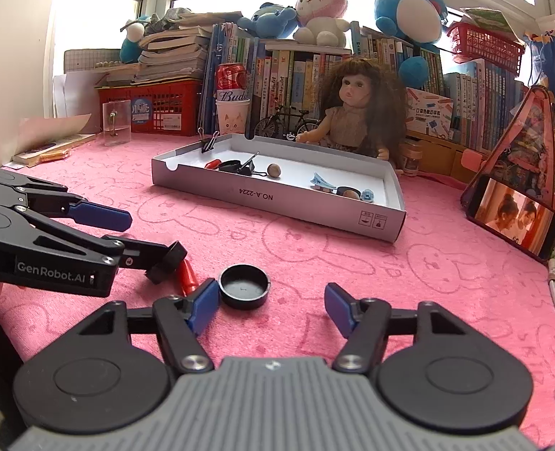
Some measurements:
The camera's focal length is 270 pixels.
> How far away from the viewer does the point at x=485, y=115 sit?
45 cm
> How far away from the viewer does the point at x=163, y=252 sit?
16 cm
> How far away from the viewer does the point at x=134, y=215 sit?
25 cm
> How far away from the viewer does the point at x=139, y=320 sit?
8 cm
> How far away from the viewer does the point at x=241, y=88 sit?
52 cm
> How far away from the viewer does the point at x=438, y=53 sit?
46 cm
